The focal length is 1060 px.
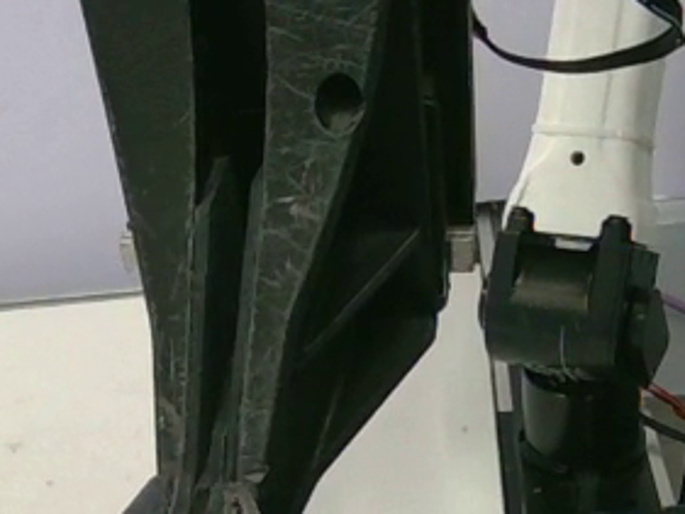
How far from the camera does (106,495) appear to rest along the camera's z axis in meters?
0.640

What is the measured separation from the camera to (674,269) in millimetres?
774

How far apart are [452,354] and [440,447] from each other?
0.097 metres

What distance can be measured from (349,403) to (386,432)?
0.472 meters

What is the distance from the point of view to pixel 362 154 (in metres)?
0.195

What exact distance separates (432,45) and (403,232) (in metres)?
0.035

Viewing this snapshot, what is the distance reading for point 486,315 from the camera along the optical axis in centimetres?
53.2

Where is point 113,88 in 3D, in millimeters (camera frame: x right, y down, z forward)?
(-40, -29, 186)

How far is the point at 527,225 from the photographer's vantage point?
528 mm

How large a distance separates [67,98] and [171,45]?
69.8 cm

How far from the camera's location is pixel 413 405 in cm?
68.0

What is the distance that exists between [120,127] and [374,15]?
0.156ft

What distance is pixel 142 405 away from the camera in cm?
71.9

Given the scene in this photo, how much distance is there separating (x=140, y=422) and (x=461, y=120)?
0.527 meters

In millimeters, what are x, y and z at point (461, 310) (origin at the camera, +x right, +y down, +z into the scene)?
(84, 40, 769)

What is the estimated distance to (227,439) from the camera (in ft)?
0.567

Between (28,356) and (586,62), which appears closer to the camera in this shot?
(586,62)

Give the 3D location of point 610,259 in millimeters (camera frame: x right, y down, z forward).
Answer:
(123, 3, 506)

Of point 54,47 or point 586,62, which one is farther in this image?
point 54,47

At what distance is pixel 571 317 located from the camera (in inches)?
20.08
